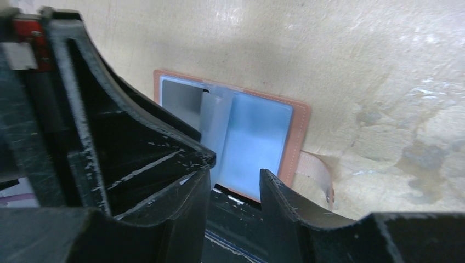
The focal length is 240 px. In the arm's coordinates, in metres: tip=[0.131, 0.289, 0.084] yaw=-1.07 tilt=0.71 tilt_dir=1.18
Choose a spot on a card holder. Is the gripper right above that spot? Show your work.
Card holder: at (250, 123)
Spot straight below the gripper: (272, 146)
Offset right in the picture: about -0.020 m
Offset up in the picture: about 0.018 m
Picture right, in the arm's axes = (cos(yaw), sin(yaw)) = (cos(-1.07), sin(-1.07)) = (0.480, -0.877)
Picture up, in the arm's axes = (-sin(yaw), cos(yaw)) = (0.877, 0.480)
Move = offset right * picture right + offset up * picture up = -0.020 * (0.480, -0.877) + 0.018 * (0.877, 0.480) = (0.006, 0.026) m
Target = tip + move = (0.131, 0.289) + (0.006, 0.026) = (0.137, 0.315) m
Distance to move = sqrt(0.006^2 + 0.026^2) = 0.027 m
Lined up (within 0.02 m)? 0.027 >= 0.02, so no
